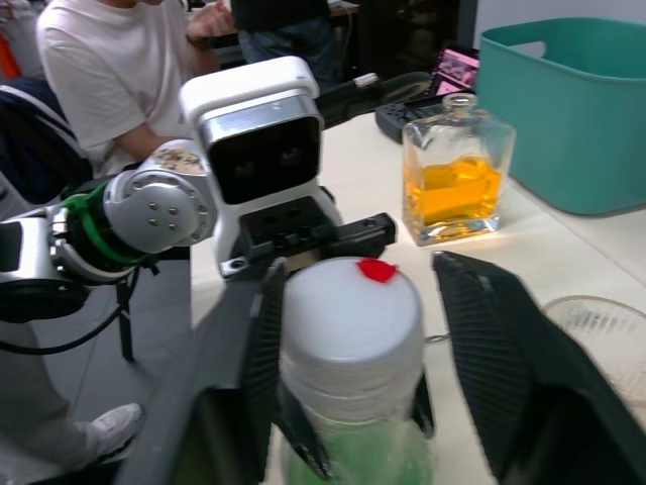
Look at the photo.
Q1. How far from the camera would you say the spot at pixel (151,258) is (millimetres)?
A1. 292mm

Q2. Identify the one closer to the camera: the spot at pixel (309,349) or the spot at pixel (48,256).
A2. the spot at pixel (309,349)

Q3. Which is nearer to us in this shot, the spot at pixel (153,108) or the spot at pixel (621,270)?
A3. the spot at pixel (621,270)

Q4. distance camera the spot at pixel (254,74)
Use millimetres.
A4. 137mm

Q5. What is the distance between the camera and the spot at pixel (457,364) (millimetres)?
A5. 85mm

